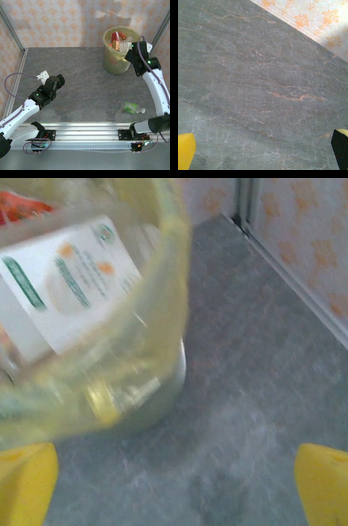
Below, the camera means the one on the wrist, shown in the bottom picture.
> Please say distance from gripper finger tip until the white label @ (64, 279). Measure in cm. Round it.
12 centimetres
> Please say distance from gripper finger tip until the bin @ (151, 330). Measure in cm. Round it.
8 centimetres
